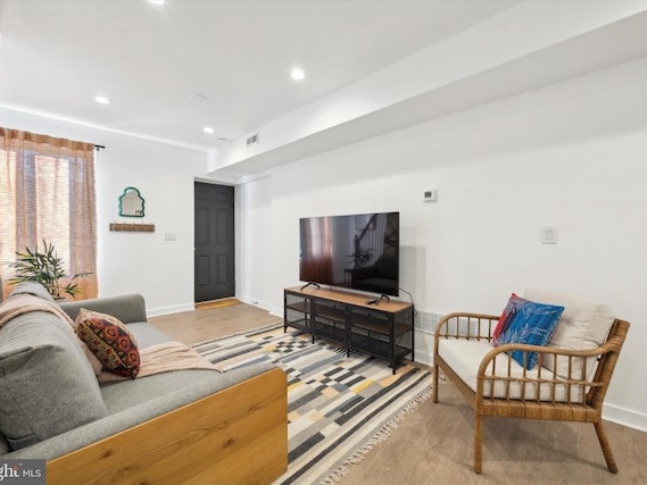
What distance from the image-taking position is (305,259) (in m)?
3.61

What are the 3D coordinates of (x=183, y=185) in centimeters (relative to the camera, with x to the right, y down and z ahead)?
(-217, -89, 475)

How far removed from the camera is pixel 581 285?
2.00 meters

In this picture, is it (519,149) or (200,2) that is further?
(519,149)

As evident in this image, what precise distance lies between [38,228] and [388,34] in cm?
413

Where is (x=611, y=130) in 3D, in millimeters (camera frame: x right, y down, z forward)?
(1861, -727, 1893)

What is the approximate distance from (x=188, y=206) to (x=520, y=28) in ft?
14.9

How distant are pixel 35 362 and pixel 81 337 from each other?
2.50ft

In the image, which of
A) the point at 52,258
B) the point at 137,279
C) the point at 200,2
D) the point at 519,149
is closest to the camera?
the point at 200,2

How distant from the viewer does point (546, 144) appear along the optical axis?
2.13 meters

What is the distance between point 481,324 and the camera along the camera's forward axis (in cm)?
240

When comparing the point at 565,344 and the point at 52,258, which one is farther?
the point at 52,258

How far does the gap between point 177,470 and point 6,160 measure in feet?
13.2

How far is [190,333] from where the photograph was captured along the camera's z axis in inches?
144

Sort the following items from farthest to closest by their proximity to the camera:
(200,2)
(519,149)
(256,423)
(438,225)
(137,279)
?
1. (137,279)
2. (438,225)
3. (519,149)
4. (200,2)
5. (256,423)

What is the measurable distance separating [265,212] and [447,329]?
11.4ft

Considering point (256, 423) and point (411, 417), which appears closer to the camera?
point (256, 423)

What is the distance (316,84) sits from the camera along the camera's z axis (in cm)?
275

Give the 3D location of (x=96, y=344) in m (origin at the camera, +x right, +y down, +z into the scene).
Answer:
(-1.12, 0.51, 1.52)

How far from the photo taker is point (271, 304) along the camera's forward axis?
4.63 meters

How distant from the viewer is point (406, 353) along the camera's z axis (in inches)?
106

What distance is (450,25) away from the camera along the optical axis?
6.45 feet

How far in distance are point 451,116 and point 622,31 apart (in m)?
1.14
